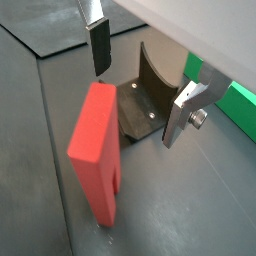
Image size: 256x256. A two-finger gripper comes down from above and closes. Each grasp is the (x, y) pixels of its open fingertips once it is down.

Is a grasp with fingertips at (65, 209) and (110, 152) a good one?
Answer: No

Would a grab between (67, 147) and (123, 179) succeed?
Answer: Yes

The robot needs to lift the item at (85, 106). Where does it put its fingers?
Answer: [[72, 131], [128, 153]]

